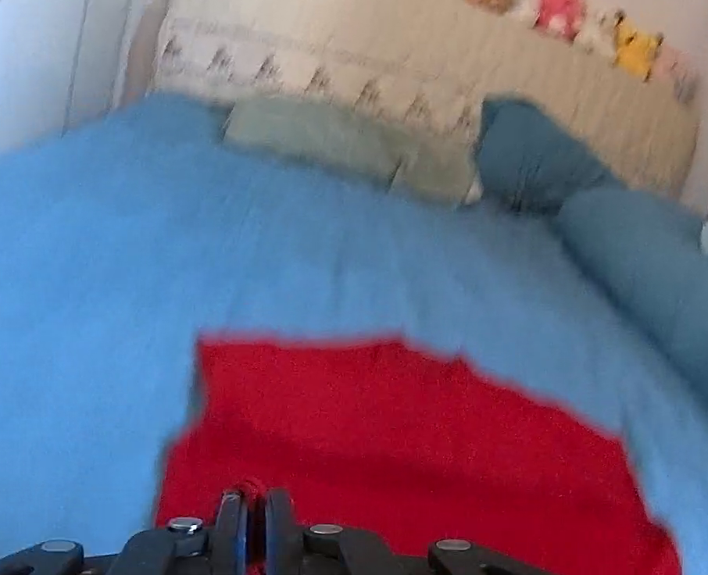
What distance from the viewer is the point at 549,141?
161.6 centimetres

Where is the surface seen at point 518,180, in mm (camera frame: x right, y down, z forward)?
(472, -312, 1599)

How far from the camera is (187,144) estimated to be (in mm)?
1197

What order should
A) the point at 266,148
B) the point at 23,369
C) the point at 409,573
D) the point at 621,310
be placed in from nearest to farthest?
the point at 409,573 → the point at 23,369 → the point at 621,310 → the point at 266,148

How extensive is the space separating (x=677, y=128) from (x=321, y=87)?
1.236 m

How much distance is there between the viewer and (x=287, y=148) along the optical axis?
1.319 meters

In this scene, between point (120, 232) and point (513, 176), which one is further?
point (513, 176)

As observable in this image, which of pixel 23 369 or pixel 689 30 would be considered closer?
pixel 23 369

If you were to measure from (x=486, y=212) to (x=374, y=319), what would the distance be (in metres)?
0.855

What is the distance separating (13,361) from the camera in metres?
0.402

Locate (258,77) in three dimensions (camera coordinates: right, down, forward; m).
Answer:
(-0.259, -0.620, 1.610)

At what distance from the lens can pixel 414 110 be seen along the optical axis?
1660 mm

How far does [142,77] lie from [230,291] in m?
1.360

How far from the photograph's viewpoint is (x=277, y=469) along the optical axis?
1.291 feet

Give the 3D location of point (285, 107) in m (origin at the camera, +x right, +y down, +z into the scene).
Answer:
(-0.159, -0.456, 1.410)

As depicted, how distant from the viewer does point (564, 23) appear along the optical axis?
1704 millimetres

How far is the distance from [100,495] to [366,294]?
476 mm

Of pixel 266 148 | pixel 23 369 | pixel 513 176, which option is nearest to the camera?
pixel 23 369

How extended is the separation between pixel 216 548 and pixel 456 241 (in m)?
1.059

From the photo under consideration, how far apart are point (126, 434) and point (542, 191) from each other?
1.464 metres

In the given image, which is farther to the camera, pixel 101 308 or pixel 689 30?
pixel 689 30

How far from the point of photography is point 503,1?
168.1 centimetres

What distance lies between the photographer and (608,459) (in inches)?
21.69
